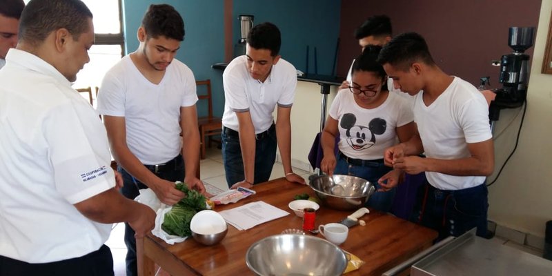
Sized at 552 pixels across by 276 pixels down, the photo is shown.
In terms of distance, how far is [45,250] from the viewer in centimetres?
110

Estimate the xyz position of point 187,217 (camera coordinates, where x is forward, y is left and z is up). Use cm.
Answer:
(147, 32, -29)

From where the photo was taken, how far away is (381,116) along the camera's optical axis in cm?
197

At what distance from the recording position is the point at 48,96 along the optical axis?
3.25 feet

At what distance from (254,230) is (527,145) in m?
2.27

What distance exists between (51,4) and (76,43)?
0.11 metres

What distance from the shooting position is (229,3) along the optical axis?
5.16 metres

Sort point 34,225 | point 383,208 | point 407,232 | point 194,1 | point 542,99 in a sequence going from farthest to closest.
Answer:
point 194,1 → point 542,99 → point 383,208 → point 407,232 → point 34,225

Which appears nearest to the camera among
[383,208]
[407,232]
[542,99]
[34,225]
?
[34,225]

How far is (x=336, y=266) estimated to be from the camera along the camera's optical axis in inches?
49.6

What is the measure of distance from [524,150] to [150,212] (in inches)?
104

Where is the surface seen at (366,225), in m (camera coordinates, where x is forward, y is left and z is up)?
(1.61, -0.36, -0.35)

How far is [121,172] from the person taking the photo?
1917 mm

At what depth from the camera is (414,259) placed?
1.23 meters

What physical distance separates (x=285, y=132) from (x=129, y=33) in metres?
2.88

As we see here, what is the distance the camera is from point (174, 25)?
5.61ft

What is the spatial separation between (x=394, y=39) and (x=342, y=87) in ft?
2.01

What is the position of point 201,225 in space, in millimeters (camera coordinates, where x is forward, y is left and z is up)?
(1453, 264, -313)

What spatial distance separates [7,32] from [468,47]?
557 centimetres

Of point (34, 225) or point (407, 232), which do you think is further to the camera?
point (407, 232)

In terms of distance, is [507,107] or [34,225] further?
[507,107]

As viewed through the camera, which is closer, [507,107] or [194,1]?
[507,107]

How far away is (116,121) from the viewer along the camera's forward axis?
1.73 meters
